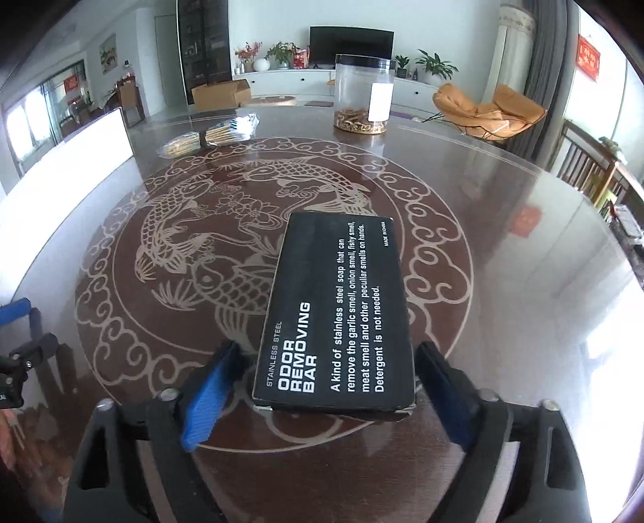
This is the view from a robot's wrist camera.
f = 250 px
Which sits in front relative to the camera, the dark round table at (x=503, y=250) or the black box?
black box
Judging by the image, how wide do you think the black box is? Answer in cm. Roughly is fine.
6
